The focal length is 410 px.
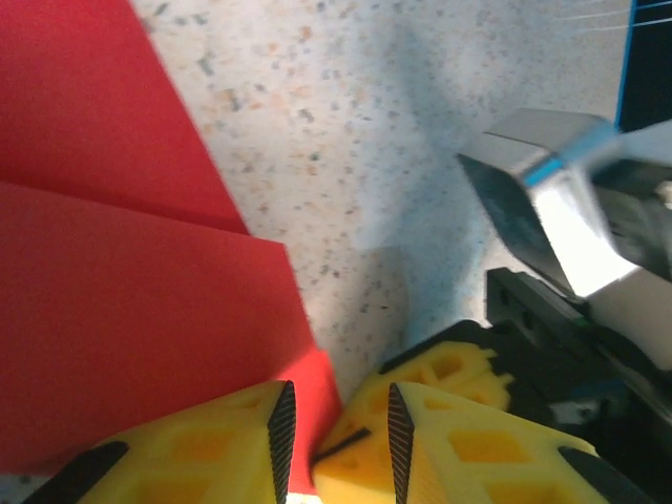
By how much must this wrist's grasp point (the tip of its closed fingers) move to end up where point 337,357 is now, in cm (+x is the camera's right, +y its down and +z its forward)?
(-0.1, -0.1, 3.7)

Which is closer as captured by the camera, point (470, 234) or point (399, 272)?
point (399, 272)

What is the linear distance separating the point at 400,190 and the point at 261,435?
9.9 cm

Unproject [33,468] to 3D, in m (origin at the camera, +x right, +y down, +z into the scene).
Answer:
(-0.048, 0.034, 0.064)

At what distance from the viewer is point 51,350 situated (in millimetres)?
62

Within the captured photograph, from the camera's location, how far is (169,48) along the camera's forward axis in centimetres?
7.5

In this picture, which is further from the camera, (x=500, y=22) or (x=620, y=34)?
(x=620, y=34)

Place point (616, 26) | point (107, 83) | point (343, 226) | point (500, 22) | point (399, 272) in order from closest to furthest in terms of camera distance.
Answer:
point (107, 83), point (343, 226), point (399, 272), point (500, 22), point (616, 26)

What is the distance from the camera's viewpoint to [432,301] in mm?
176

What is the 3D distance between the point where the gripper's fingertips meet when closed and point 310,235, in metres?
0.043

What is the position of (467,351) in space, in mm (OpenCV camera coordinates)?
(42, 32, 131)

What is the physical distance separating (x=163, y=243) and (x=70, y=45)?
0.034 metres

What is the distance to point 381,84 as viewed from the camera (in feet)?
0.409

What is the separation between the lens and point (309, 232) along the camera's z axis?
111mm

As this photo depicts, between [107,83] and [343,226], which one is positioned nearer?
[107,83]

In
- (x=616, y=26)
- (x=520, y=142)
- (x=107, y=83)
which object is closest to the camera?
(x=107, y=83)

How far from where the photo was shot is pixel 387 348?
0.502ft

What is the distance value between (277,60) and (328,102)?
1.9cm

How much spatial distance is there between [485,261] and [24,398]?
0.202 metres

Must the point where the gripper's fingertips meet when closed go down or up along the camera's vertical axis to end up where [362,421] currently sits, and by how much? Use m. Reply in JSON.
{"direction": "down", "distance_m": 0.019}

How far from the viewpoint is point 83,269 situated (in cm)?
6.5

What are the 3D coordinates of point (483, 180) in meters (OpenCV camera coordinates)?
(0.041, -0.020, 0.113)

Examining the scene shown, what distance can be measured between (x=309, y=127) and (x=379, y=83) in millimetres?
34

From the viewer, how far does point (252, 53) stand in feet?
0.290

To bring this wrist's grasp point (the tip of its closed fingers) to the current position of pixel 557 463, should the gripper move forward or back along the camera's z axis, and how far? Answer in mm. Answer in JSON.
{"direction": "back", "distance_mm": 36}

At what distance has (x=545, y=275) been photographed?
11.7cm

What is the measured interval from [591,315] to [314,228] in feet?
0.313
